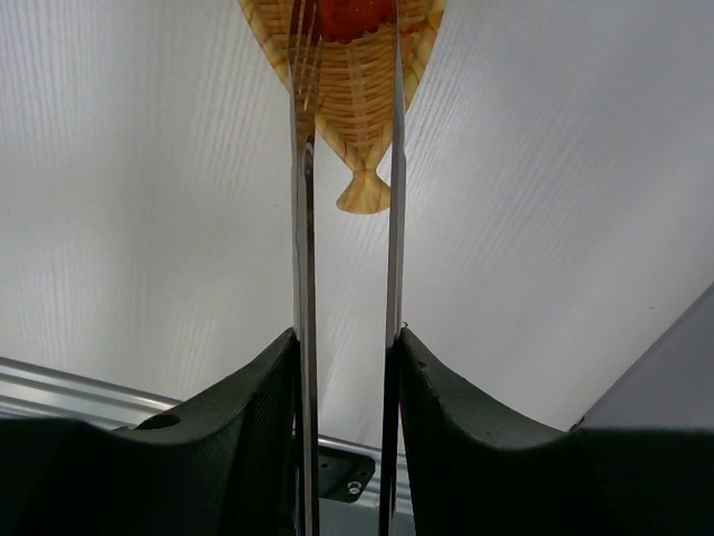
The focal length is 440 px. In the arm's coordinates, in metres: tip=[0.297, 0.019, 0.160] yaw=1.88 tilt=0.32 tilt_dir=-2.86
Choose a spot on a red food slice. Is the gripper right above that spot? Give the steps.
Red food slice: pixel (348, 19)
Spot straight below the gripper: (347, 180)
Gap right in the picture ~ 0.000 m
Gap up in the picture ~ 0.090 m
Picture right, in the arm's axes = (cos(yaw), sin(yaw)) = (cos(1.88), sin(1.88)) = (-0.304, 0.953)
Picture up, in the arm's axes = (-sin(yaw), cos(yaw)) = (-0.953, -0.304)
Move = gap right * picture right + gap up * picture up = 0.000 * (-0.304, 0.953) + 0.090 * (-0.953, -0.304) = (-0.086, -0.027) m
Goal = tip + move = (0.297, 0.019) + (-0.086, -0.027) = (0.211, -0.008) m
Length of the move = sqrt((-0.086)**2 + (-0.027)**2) = 0.090 m
Lined up (within 0.02 m)? 0.090 >= 0.02, so no
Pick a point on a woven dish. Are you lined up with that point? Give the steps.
Woven dish: pixel (353, 120)
Spot straight below the gripper: (347, 180)
Gap right in the picture ~ 0.003 m
Gap up in the picture ~ 0.045 m
Picture right, in the arm's axes = (cos(yaw), sin(yaw)) = (cos(1.88), sin(1.88)) = (-0.304, 0.953)
Picture up, in the arm's axes = (-sin(yaw), cos(yaw)) = (-0.953, -0.304)
Move = gap right * picture right + gap up * picture up = 0.003 * (-0.304, 0.953) + 0.045 * (-0.953, -0.304) = (-0.044, -0.011) m
Goal = tip + move = (0.297, 0.019) + (-0.044, -0.011) = (0.253, 0.008) m
Length of the move = sqrt((-0.044)**2 + (-0.011)**2) = 0.045 m
Lined up (within 0.02 m)? 0.045 >= 0.02, so no
